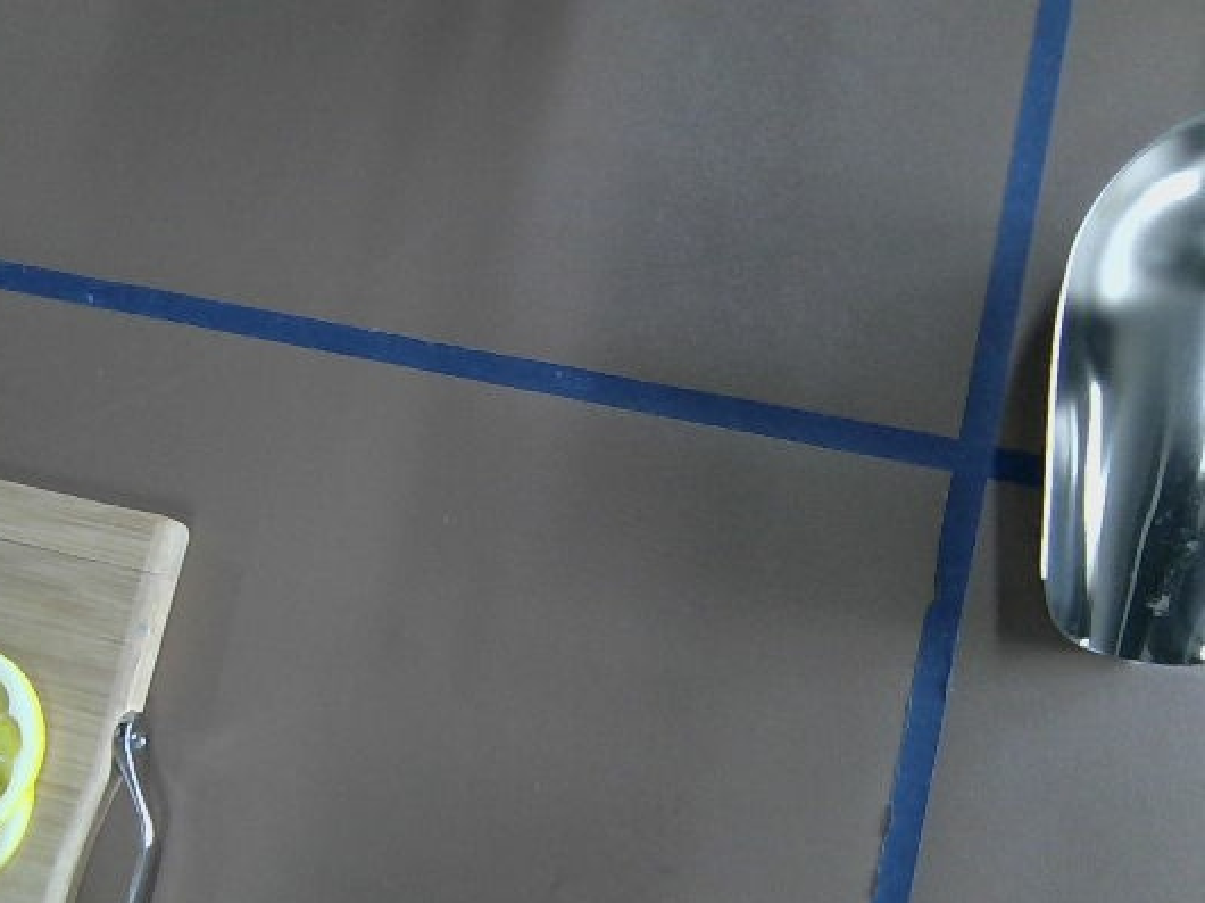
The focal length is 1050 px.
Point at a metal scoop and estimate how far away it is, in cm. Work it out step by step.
Position in the image: (1126, 435)
Edge pixels: (1123, 167), (1123, 658)
Apparent size = 658 - 167 = 491 px
Actual size: about 13.7 cm
Distance from the camera = focal length * actual size / apparent size = 1050 * 13.7 / 491 = 29.3 cm
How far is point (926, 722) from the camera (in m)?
0.308
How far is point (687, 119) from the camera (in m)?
0.343
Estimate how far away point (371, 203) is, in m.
0.353
